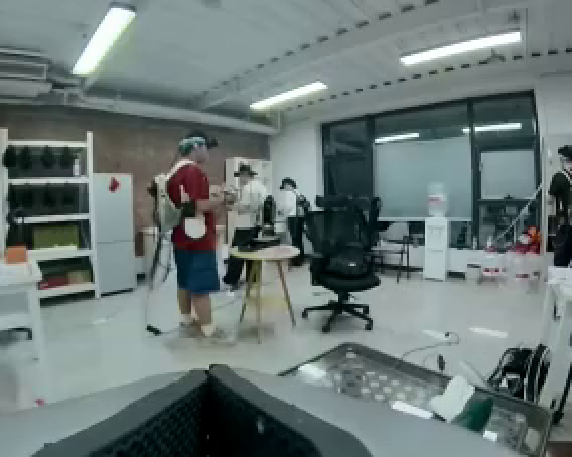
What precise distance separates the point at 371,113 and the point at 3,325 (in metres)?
5.488

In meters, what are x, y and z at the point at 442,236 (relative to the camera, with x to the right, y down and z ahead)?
(2.130, 0.112, 4.130)

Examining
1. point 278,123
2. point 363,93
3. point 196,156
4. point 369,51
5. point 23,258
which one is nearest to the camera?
point 23,258

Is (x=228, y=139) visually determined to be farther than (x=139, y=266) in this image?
Yes

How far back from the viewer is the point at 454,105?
4.297 m

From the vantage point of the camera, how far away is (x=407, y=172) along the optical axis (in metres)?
4.822

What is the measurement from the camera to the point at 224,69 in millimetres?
3695

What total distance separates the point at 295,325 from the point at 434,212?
2.767m

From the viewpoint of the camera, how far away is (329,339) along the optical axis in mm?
2465

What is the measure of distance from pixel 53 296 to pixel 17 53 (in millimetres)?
2811

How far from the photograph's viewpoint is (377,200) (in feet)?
15.384

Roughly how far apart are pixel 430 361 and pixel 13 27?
14.621 ft

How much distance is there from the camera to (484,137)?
4093 millimetres

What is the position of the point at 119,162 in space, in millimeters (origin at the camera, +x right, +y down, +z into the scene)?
(-2288, -950, 3760)

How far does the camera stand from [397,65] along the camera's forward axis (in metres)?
3.887

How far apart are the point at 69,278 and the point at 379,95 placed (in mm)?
5222

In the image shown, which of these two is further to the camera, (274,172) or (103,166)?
(274,172)

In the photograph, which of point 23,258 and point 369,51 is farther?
point 369,51

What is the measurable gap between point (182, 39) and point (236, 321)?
2958 millimetres

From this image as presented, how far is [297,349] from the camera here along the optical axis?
2.284m

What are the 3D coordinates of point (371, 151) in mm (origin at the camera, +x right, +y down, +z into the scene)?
(1469, -1273, 5170)

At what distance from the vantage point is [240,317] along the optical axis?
109.06 inches

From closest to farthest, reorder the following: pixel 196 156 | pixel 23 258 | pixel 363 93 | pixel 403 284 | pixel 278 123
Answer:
pixel 23 258 < pixel 196 156 < pixel 403 284 < pixel 363 93 < pixel 278 123
